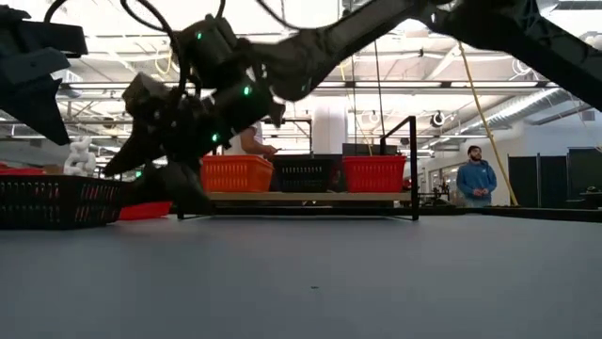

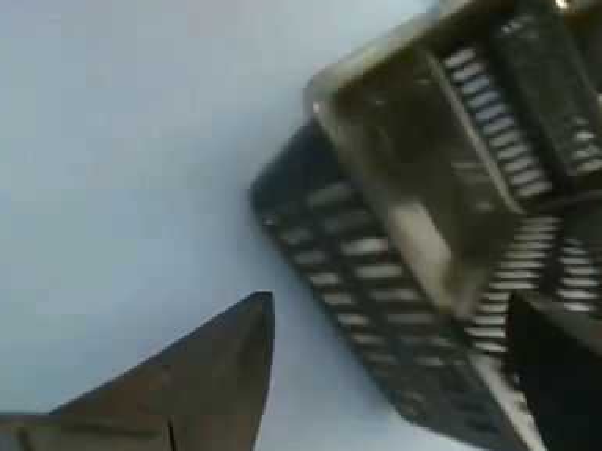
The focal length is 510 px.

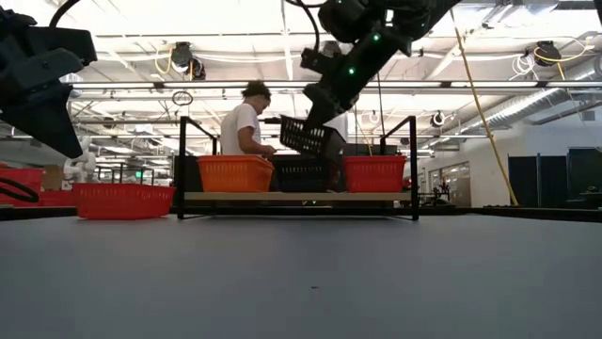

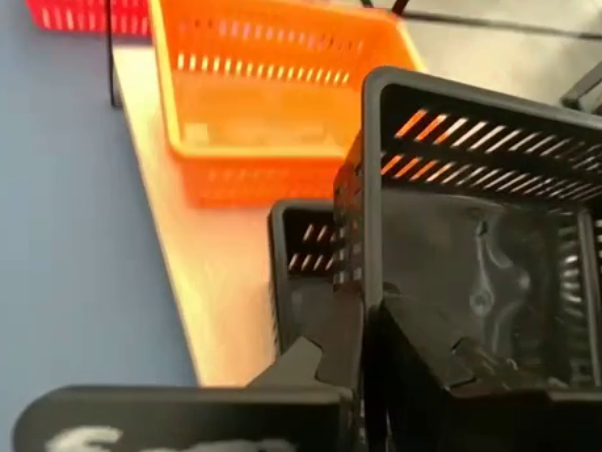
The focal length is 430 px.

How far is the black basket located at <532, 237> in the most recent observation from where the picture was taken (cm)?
18.5 cm

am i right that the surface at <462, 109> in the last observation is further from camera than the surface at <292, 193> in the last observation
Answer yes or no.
no

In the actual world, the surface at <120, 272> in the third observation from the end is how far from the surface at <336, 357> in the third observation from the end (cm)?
6.2 cm

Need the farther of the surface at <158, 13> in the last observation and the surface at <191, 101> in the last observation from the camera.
the surface at <191, 101> in the last observation

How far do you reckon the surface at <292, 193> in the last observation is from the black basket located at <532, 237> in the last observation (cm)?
12.7 cm

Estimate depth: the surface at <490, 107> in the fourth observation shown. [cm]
12.2 cm

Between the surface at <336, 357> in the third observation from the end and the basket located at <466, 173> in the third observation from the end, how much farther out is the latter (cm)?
5.9 cm

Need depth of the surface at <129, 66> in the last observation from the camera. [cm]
26.5 cm

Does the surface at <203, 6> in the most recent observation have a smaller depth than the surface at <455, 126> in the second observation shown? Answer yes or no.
no

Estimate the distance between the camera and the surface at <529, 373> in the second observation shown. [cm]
9.2 cm

